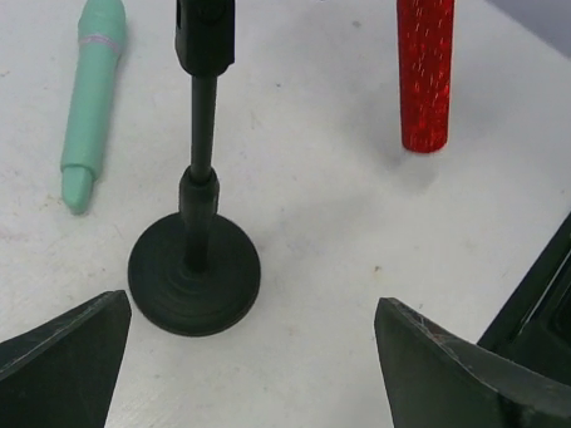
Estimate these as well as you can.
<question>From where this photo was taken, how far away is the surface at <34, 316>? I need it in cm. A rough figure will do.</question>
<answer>37 centimetres</answer>
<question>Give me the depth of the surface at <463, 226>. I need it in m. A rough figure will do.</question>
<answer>0.49 metres</answer>
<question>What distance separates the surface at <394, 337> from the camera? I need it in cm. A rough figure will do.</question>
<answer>13 centimetres</answer>
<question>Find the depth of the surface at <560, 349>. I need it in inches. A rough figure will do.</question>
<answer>17 inches</answer>
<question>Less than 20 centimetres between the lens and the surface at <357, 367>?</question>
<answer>No</answer>
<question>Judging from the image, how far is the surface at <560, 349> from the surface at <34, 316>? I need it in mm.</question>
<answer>449 millimetres</answer>
